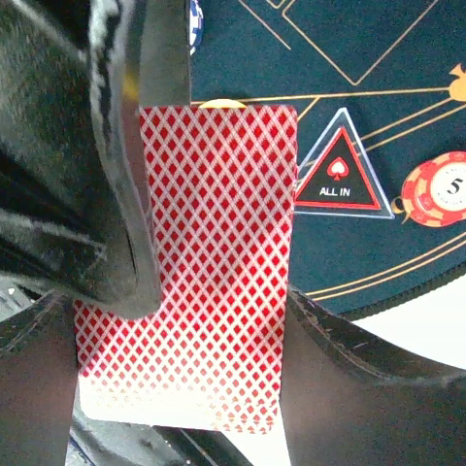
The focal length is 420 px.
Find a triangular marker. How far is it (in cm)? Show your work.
Pixel: (339, 189)
Edges: (344, 216), (349, 117)
Apparent size = sqrt((349 - 344)**2 + (216 - 117)**2) = 99 px
Physical size ~ 5.8 cm
Distance = focal length * physical size / apparent size = 420 * 5.8 / 99 = 24.6 cm
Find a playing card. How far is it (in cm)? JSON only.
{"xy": [182, 366], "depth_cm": 12.6}
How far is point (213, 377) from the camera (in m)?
0.126
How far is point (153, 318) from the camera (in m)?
0.123
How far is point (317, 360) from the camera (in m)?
0.088
